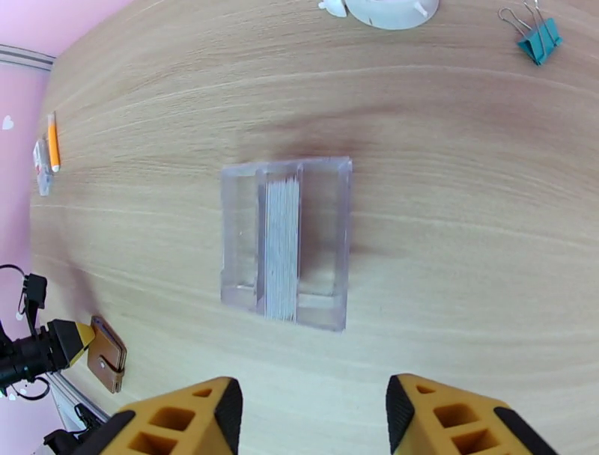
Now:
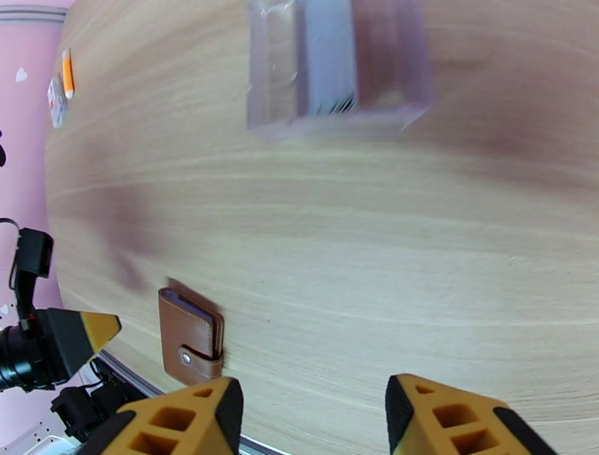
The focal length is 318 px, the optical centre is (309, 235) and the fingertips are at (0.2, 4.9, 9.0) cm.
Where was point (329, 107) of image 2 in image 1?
[280, 316]
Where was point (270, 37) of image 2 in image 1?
[238, 200]
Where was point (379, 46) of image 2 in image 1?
[321, 229]
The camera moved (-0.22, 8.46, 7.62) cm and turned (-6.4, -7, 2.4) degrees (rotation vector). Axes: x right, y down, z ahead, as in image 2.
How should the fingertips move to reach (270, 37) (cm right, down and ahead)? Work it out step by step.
Match in image 1: (238, 200)
Lens distortion: too large to triangulate
Estimated depth: about 19.4 cm
Right of the camera: about -2.8 cm
Down from the camera: about -14.3 cm
Offset = (right, down, depth) - fingertips = (-2.8, -14.3, 19.4) - (0.2, 4.9, 9.0) = (-3.0, -19.2, 10.4) cm
Between the fingers? no
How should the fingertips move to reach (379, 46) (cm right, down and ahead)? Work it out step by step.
Match in image 1: (321, 229)
Lens distortion: too large to triangulate
Estimated depth: about 16.5 cm
Right of the camera: about 4.3 cm
Down from the camera: about -11.7 cm
Offset = (right, down, depth) - fingertips = (4.3, -11.7, 16.5) - (0.2, 4.9, 9.0) = (4.1, -16.6, 7.5) cm
Between the fingers? no
